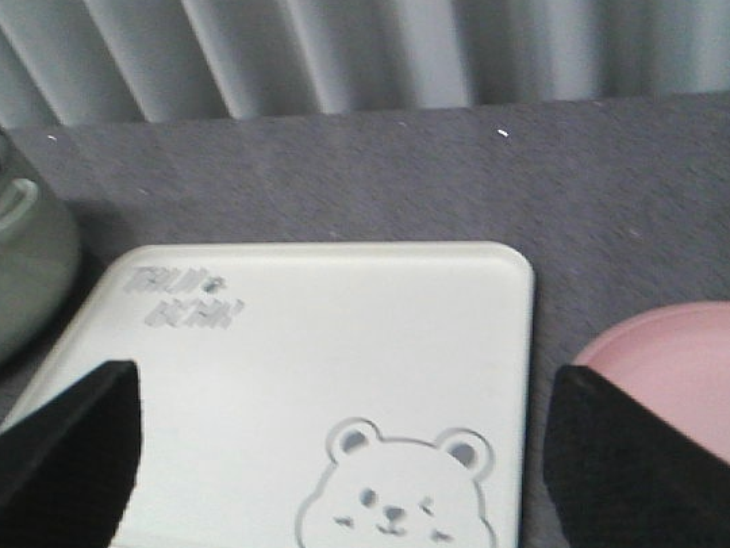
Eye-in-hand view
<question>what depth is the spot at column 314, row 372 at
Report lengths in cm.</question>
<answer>Somewhere near 48.4 cm.</answer>
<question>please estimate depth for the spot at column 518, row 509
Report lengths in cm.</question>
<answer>Around 37.1 cm.</answer>
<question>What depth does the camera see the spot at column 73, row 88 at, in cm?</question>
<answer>The depth is 87.0 cm.</answer>
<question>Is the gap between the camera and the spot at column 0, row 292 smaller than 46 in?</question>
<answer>Yes.</answer>
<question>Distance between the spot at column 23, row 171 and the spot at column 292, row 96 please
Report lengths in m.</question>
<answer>Somewhere around 0.335 m.</answer>
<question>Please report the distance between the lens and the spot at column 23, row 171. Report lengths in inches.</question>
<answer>22.1 in.</answer>
